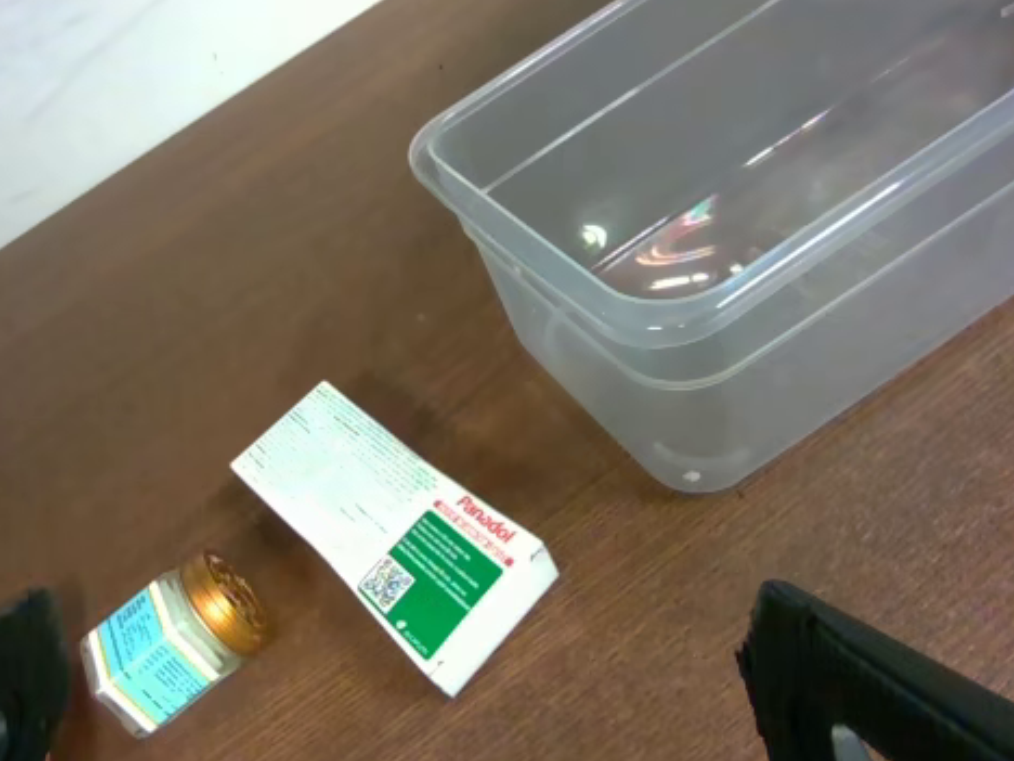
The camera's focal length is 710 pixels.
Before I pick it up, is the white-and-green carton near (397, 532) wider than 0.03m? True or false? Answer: true
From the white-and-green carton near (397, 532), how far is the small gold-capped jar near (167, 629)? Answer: 0.079m
